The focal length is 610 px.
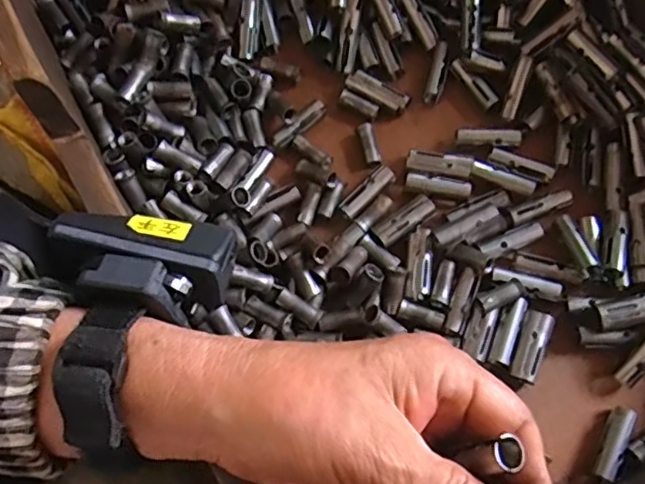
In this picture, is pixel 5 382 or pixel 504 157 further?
pixel 504 157

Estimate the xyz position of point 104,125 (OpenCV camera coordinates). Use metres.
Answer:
(-0.122, -0.065, 0.340)

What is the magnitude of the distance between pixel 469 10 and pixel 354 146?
0.106 metres

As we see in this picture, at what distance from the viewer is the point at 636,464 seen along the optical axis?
0.981 ft

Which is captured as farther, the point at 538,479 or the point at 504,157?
the point at 504,157

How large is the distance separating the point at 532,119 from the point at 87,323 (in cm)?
26.9

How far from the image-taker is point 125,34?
0.343m

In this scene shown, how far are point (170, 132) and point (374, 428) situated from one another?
21.2 centimetres

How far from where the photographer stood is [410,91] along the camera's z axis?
373 millimetres

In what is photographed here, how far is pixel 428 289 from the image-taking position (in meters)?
0.328

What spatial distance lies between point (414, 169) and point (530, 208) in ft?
0.222

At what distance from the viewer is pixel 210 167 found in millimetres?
337

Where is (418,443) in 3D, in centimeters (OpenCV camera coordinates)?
(3.2, 6.8, 20.5)

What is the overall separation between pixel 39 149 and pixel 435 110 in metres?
0.243

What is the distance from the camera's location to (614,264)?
317 mm

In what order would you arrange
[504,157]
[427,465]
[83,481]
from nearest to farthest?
[427,465] → [83,481] → [504,157]

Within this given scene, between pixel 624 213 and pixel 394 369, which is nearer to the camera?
pixel 394 369

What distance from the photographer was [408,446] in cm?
20.1

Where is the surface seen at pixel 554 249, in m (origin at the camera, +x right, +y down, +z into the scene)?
(0.128, 0.004, 0.335)

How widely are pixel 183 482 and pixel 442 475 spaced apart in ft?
0.572

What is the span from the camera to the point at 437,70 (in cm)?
36.6

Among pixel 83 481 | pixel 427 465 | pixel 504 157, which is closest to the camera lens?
pixel 427 465

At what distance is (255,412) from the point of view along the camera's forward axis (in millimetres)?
201
